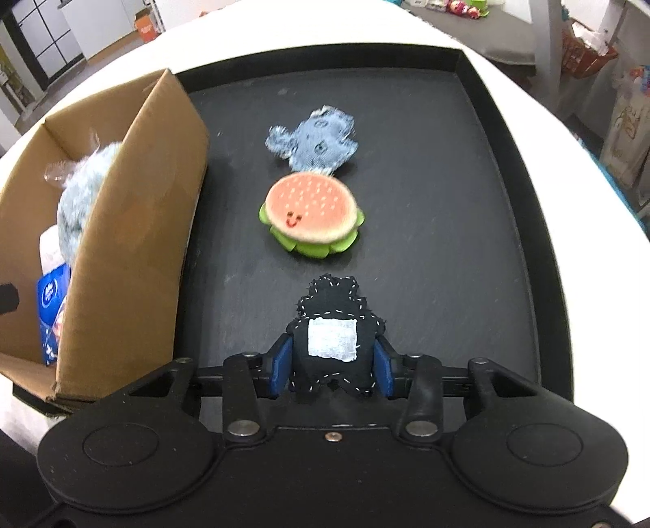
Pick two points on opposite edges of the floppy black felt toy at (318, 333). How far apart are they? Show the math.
Actual span ≈ 3.9 cm
Opposite edges: (286, 332), (376, 336)
Span in pixels = √((376 - 286)² + (336 - 332)²) = 90 px
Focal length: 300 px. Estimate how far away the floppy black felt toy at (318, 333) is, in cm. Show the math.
Distance = focal length × actual span / span in pixels = 300 × 3.9 / 90 = 13.0 cm
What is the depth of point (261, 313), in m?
0.175
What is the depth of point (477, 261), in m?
0.181
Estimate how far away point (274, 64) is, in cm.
24.8
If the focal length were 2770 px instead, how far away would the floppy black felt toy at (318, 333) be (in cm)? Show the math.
Distance = focal length × actual span / span in pixels = 2770 × 3.9 / 90 = 120.0 cm
